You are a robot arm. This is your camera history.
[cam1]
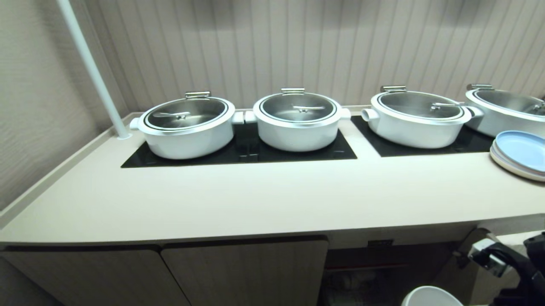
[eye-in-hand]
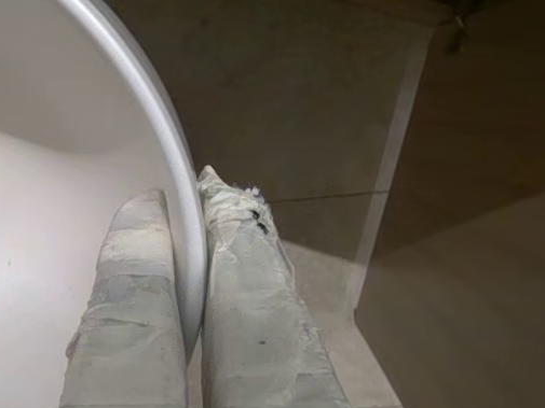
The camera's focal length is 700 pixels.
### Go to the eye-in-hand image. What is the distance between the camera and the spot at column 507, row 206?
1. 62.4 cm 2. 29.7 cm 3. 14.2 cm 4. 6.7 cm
1

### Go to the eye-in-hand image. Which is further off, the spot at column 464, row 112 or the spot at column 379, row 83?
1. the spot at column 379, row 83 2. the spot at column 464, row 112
1

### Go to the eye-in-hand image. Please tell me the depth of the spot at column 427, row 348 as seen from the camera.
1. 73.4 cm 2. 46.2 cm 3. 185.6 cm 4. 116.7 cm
1

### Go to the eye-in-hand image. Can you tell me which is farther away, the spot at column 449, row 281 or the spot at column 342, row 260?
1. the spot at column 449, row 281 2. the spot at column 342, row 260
2

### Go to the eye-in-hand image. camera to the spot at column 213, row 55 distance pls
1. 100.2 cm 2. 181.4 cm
1

